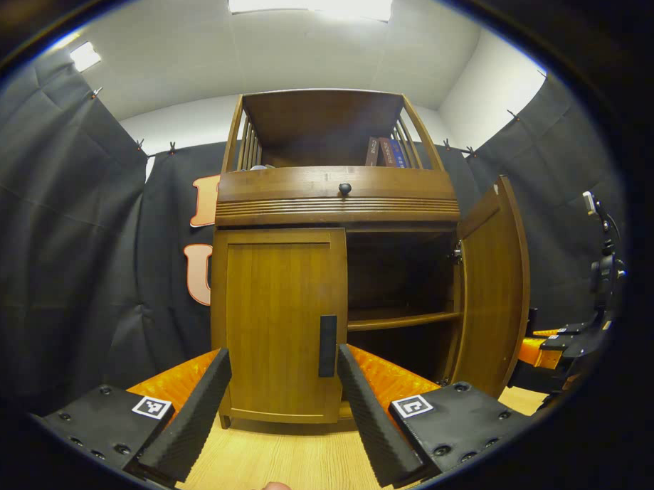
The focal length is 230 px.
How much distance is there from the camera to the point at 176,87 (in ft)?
4.888

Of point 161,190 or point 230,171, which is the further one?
point 161,190

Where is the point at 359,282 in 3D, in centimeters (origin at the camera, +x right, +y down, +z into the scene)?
(11.7, 14.6, 77.7)

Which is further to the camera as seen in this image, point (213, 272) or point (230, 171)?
point (230, 171)

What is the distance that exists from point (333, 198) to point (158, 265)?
36.99 inches

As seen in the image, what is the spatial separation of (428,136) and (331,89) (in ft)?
1.261

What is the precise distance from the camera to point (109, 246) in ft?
2.110

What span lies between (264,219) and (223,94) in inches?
97.26

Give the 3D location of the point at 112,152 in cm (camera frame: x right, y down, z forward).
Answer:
(-98.2, -53.0, 63.1)

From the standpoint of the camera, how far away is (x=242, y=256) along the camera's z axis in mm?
448

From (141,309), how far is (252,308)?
0.796 m

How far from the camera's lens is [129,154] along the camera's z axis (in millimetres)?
771

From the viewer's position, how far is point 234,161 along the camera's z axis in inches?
26.67

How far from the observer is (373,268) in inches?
31.13

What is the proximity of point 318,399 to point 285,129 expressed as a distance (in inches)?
40.72

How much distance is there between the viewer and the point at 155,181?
3.134 feet

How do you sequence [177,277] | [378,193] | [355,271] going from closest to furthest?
[378,193], [355,271], [177,277]

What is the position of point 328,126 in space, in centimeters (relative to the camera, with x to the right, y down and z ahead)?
(3.1, -55.1, 82.9)

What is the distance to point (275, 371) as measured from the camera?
40.1cm

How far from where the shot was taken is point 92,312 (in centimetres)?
49.1

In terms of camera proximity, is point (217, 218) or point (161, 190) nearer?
point (217, 218)

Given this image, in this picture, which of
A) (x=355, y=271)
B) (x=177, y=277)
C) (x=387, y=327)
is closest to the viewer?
(x=387, y=327)

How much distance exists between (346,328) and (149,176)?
1.343 meters
